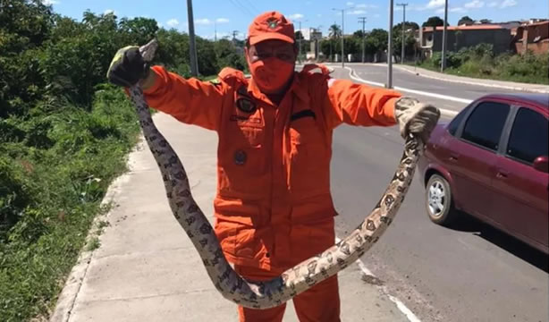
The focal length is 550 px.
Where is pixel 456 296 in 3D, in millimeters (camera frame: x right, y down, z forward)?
(1422, 1058, 4297)

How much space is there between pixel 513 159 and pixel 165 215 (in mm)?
3945

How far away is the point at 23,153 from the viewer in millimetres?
10117

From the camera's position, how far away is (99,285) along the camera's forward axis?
14.8 ft

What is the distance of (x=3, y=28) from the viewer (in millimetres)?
19062

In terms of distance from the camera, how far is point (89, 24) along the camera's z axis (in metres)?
26.7

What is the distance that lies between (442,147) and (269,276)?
3.96 m

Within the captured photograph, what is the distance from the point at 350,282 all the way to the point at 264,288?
2195 millimetres

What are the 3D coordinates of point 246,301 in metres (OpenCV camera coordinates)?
(-0.13, 0.65, 2.53)

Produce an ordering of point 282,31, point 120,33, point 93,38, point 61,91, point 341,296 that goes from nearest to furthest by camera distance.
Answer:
point 282,31 < point 341,296 < point 61,91 < point 93,38 < point 120,33

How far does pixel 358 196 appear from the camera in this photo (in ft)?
24.2

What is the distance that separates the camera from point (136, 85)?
235cm

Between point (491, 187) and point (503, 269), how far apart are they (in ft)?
2.41

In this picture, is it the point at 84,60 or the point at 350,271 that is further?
the point at 84,60

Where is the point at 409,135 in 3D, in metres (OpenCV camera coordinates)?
(0.50, -0.10, 2.05)

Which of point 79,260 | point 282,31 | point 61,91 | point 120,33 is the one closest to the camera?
point 282,31

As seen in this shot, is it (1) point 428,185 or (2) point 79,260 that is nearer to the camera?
(2) point 79,260

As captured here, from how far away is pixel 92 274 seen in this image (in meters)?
4.75

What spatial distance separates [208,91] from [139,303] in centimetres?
230

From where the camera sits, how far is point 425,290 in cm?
442

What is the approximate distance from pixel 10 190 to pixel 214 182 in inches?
111

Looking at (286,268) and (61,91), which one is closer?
(286,268)

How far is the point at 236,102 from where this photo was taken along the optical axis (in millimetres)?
2525
